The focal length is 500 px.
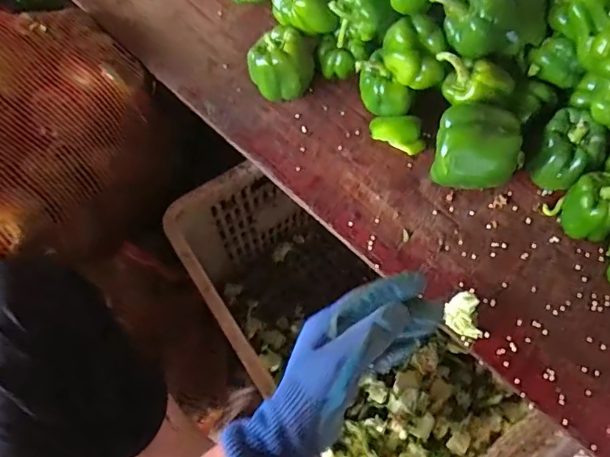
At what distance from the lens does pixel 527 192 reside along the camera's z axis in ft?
1.838

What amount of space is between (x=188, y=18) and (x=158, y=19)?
40mm

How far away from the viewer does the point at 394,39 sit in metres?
0.533

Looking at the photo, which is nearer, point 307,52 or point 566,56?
point 566,56

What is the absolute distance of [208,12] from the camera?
704 mm

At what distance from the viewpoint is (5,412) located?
1.424 ft

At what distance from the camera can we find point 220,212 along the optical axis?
71.2 centimetres

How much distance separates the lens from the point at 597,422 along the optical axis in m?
0.451

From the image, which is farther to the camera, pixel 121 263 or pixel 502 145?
pixel 121 263

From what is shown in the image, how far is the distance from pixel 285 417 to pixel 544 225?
0.374 m

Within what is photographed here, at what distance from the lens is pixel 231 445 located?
32.9cm

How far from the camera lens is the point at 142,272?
684 mm

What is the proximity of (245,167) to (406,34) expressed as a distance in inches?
10.65

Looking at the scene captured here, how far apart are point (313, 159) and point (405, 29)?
0.588ft

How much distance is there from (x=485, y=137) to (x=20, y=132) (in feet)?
1.707

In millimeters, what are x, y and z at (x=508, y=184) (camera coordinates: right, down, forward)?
(240, -52, 568)

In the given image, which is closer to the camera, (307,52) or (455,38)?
(455,38)

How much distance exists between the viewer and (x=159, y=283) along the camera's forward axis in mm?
696

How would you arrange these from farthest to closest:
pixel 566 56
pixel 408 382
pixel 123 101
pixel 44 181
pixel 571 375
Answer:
pixel 408 382 > pixel 123 101 > pixel 44 181 > pixel 566 56 > pixel 571 375

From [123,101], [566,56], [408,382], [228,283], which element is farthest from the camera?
[228,283]

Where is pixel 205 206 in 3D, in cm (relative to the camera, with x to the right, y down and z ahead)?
(-13.2, -2.9, 67.1)

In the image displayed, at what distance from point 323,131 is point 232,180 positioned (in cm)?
14.2

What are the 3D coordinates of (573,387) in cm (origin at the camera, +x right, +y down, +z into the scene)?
(26.1, 15.5, 46.5)
